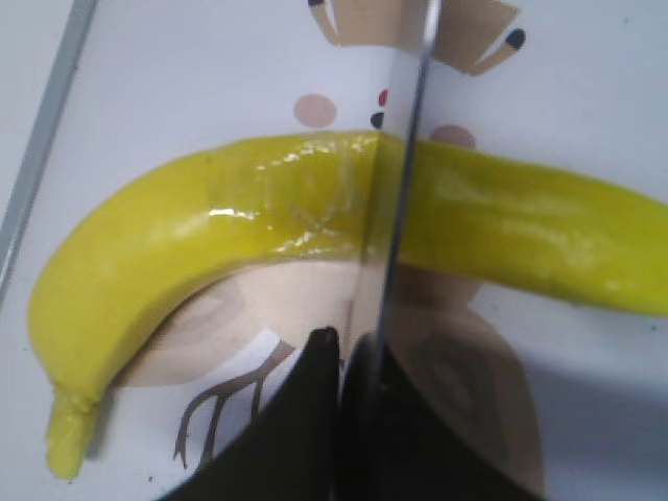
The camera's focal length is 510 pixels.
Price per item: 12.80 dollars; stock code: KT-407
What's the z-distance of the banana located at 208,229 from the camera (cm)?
13.0 cm

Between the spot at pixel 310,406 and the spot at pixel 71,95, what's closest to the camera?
The spot at pixel 310,406

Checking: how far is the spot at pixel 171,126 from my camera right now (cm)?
15.8 cm

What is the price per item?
12.80 dollars

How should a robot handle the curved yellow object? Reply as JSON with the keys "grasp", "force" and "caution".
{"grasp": "close the fingers across the narrow width of the middle", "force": "gentle", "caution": "avoid squeezing hard or pulling on the thin end"}

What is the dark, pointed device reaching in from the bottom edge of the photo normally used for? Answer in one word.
Gripping

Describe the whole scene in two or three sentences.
A shiny yellow banana, possibly a toy, lies across a whitish surface printed with beige and brown shapes and small spots. A dark gripper part comes in from the bottom, and a translucent strip rises from it in front of the banana. A thin grey edge runs along the left side.

